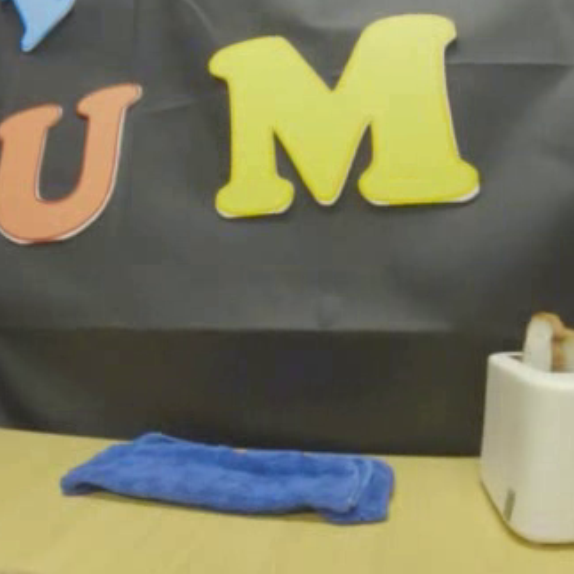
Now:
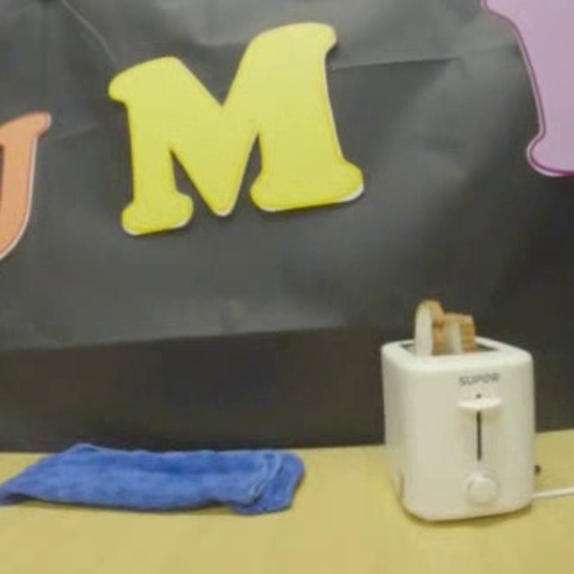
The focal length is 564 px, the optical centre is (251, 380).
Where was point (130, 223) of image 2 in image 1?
[224, 205]
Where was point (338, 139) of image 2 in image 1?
[454, 136]
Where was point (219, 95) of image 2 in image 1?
[329, 79]
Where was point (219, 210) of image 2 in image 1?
[322, 199]
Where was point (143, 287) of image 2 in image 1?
[233, 272]
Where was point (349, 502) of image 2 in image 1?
[447, 516]
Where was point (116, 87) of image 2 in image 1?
[217, 63]
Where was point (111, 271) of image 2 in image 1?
[199, 253]
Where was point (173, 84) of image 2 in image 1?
[279, 64]
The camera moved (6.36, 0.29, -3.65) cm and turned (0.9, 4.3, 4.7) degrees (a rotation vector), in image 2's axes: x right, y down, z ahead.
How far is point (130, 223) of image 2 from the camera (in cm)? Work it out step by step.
In image 1: (224, 205)
Lens distortion: too large to triangulate
Estimated depth ≈ 79.7 cm
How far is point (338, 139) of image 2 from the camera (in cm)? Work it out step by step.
In image 1: (454, 136)
Lens distortion: too large to triangulate
Estimated depth ≈ 65.9 cm
